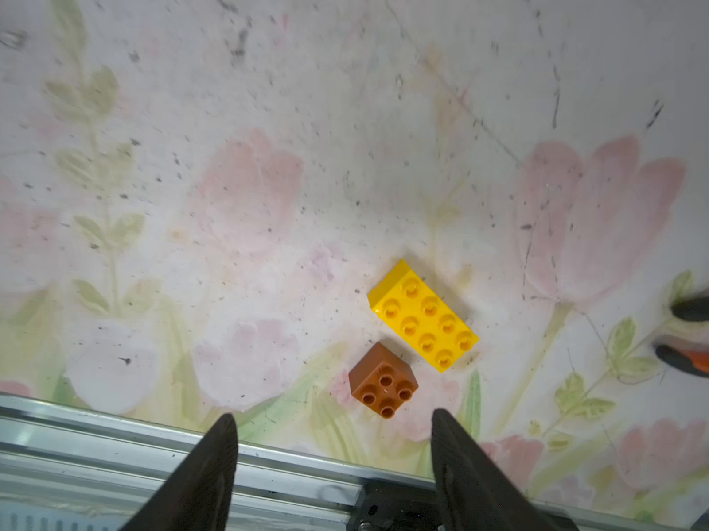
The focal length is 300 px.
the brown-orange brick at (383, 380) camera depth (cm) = 19.3
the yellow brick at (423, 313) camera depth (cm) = 17.8
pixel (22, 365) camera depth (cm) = 17.8
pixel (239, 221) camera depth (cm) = 16.9
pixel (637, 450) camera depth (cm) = 26.9
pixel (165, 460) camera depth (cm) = 21.5
